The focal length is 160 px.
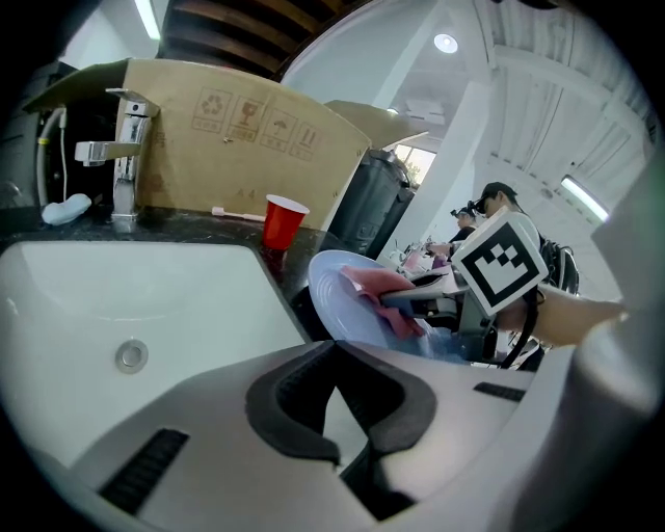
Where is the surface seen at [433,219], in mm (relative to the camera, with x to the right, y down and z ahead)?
(773, -351, 1075)

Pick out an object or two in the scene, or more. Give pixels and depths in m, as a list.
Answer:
- cloth (375, 287): 0.226 m
- tilted plate (330, 297): 0.202 m

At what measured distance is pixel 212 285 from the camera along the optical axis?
0.148 m

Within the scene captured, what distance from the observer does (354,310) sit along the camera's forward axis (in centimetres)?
21.0

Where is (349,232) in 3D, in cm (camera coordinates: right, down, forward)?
(9.9, -21.4, 100.8)

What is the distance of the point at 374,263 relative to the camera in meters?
0.325

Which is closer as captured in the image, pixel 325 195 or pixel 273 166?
pixel 273 166

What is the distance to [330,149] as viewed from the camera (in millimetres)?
304

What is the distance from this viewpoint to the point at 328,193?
403 mm

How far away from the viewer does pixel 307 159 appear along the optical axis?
0.978 feet

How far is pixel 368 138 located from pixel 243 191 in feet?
1.052

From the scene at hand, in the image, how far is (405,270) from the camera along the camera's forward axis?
2.524ft

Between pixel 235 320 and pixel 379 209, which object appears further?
pixel 379 209

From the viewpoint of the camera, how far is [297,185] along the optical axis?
335mm

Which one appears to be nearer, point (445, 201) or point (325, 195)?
point (325, 195)

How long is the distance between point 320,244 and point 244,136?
0.901ft

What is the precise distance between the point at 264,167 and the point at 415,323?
0.388 m

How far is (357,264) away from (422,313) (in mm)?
161
